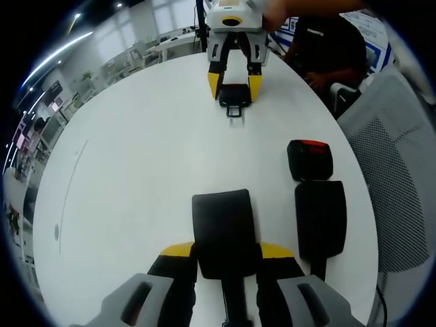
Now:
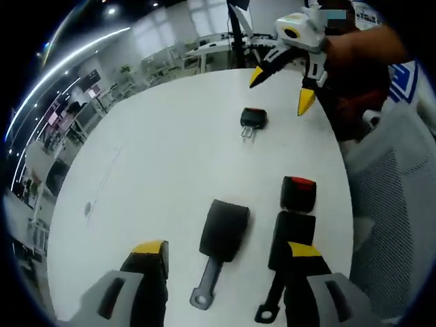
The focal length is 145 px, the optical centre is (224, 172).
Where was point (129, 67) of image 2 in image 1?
[90, 74]
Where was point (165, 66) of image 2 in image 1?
[126, 67]
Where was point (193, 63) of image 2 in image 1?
[154, 60]
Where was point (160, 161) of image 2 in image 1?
[125, 155]
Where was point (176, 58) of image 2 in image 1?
[136, 58]
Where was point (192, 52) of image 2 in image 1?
[153, 48]
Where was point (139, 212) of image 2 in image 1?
[110, 228]
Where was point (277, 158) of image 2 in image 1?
[273, 126]
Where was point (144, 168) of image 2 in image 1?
[107, 168]
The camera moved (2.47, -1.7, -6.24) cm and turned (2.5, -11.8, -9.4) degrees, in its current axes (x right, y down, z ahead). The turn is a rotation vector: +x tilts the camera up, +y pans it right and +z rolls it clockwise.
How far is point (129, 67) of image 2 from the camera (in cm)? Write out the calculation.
Same point in image 1: (90, 74)
Lens distortion: too large to triangulate
Estimated depth: about 193.6 cm
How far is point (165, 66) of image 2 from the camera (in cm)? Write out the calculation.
Same point in image 1: (126, 67)
Lens distortion: too large to triangulate
Estimated depth: about 257.8 cm
